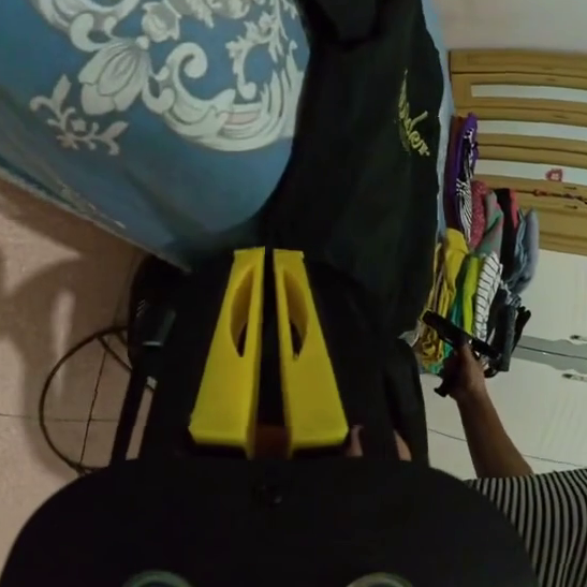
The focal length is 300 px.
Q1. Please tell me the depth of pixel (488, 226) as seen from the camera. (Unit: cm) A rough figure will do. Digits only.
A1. 131

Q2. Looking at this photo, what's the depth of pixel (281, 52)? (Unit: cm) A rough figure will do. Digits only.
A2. 18

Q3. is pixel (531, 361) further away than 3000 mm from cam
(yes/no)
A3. no

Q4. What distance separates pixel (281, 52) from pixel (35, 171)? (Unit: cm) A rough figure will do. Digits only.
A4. 25

